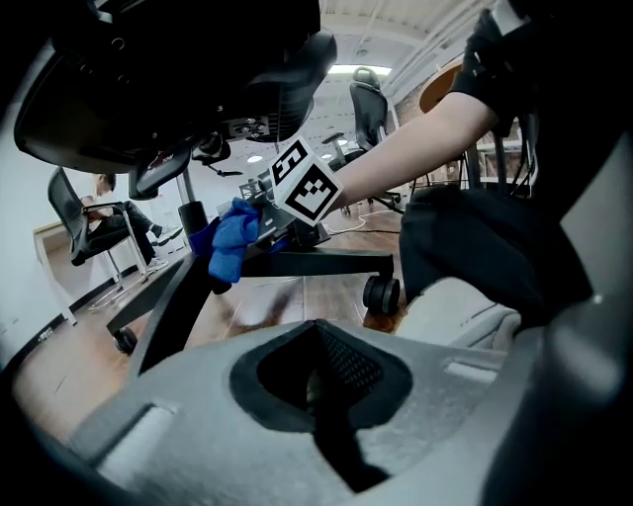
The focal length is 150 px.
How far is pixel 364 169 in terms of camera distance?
0.642 ft

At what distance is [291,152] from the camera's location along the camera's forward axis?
0.16m

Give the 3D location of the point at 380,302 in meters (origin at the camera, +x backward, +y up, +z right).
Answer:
(-0.196, -0.078, 0.091)

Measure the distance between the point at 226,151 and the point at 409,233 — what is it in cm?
34.1

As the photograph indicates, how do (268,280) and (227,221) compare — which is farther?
(268,280)

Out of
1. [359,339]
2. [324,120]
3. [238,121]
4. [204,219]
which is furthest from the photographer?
[324,120]

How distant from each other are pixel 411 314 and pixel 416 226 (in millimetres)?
162

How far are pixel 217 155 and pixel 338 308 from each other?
338mm

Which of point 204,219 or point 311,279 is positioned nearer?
point 204,219

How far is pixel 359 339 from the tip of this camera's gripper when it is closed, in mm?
37

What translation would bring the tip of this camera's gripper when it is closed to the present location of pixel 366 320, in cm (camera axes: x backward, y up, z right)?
(-10.9, -6.3, 7.2)

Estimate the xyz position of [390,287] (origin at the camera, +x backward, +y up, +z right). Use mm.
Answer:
(-192, -55, 103)

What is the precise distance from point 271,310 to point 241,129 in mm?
338

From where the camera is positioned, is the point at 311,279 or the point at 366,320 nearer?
the point at 366,320

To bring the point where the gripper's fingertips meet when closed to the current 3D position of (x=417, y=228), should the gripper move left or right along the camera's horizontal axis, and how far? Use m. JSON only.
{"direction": "right", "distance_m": 0.155}

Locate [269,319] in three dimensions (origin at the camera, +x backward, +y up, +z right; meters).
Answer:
(-0.269, -0.141, -0.092)

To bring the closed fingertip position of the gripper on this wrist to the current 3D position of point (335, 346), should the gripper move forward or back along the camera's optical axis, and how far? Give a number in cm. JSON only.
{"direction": "back", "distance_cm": 2.9}

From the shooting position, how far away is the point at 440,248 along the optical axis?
0.17 metres

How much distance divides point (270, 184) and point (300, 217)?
0.07 metres

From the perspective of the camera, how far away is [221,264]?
174 mm

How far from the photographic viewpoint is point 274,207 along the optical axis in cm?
19.1

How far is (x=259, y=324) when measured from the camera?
0.851 ft

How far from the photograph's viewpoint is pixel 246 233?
0.561 feet

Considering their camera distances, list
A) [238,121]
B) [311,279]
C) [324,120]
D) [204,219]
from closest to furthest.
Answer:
[238,121] < [204,219] < [311,279] < [324,120]

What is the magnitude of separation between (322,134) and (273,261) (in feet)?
14.77

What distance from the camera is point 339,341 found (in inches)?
3.09

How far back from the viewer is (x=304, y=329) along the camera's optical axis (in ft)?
0.30
